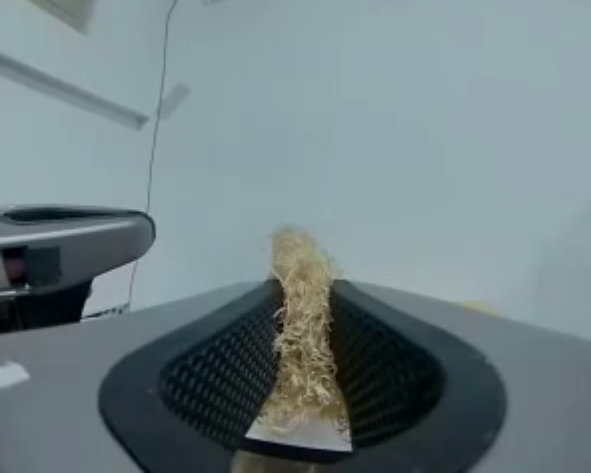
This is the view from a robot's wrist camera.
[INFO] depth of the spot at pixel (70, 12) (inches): 28
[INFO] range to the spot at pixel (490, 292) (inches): 40
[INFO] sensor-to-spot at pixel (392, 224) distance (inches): 42
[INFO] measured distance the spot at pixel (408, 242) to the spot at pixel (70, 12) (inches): 58
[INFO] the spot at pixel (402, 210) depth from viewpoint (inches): 42
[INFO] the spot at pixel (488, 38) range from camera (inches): 34
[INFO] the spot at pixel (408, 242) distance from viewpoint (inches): 42
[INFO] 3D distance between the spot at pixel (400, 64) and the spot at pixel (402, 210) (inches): 22
